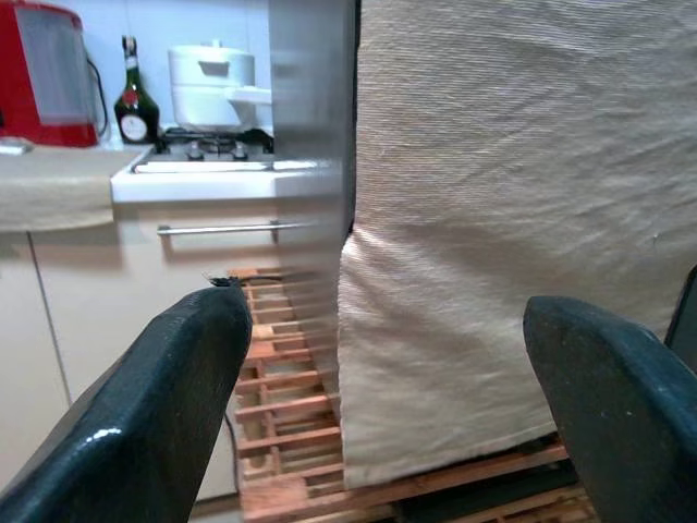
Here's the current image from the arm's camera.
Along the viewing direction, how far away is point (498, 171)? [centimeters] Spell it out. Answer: Thirty-one centimetres
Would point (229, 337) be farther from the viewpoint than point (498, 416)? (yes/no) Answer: No
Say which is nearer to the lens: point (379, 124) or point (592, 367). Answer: Point (592, 367)
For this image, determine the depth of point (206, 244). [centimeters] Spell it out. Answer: Seventy-seven centimetres
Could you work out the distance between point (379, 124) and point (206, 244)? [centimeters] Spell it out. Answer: Fifty-six centimetres
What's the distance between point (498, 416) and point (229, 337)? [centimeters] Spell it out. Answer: Thirty-eight centimetres
